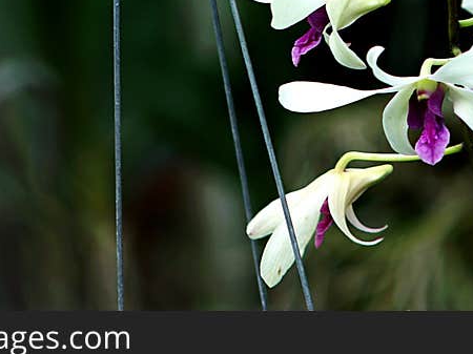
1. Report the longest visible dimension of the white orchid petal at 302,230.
3.8 cm
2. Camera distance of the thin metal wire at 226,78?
46.7 cm
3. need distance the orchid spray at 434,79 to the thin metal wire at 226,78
6.1 cm
